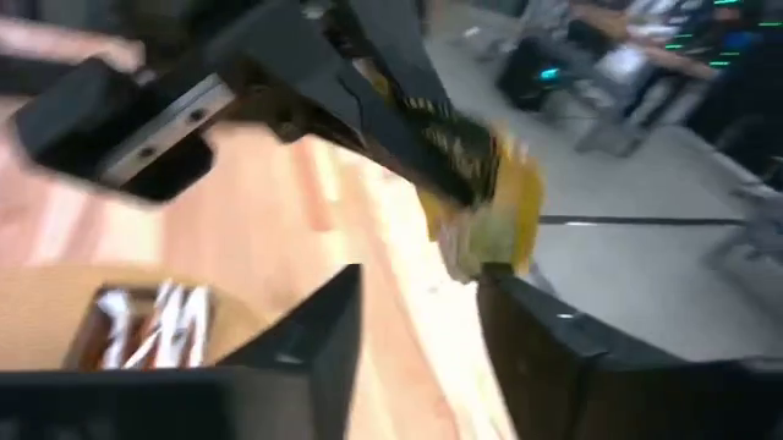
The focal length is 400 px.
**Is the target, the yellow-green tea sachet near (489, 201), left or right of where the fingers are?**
Right

